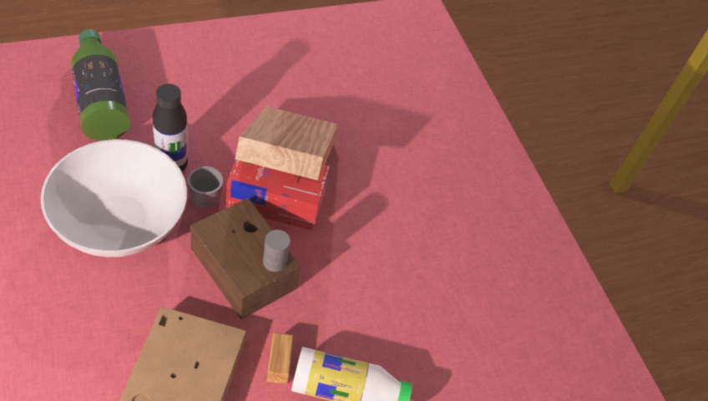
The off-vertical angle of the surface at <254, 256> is 90 degrees.
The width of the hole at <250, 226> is 2 centimetres.
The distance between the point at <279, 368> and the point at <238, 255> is 15 centimetres.
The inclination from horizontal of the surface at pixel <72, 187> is 49 degrees.
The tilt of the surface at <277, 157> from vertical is 33 degrees.
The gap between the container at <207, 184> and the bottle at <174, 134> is 3 centimetres.
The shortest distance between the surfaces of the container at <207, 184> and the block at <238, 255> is 4 centimetres.
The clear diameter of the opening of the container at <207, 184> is 4 centimetres.
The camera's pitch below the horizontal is 53 degrees.
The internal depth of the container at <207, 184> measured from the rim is 3 centimetres.
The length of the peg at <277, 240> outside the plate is 5 centimetres.
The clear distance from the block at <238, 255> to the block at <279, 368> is 5 centimetres.
